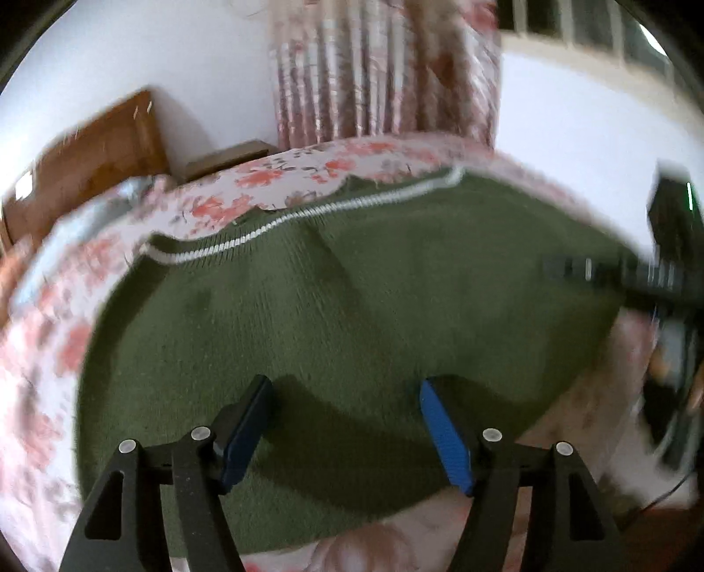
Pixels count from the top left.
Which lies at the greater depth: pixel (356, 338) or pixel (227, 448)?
Pixel (356, 338).

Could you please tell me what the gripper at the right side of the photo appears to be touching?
The dark green fabric

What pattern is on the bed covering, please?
Reddish flowers on a pale background

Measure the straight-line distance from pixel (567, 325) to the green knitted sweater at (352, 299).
14.4 centimeters.

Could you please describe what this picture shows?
A dark green piece of fabric with a whitish trim is spread over a floral-covered bed, with black gripper jaws in the foreground and another black gripper at the right.

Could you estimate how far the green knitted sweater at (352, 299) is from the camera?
15.4 centimeters.

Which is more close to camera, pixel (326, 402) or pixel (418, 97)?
Pixel (326, 402).

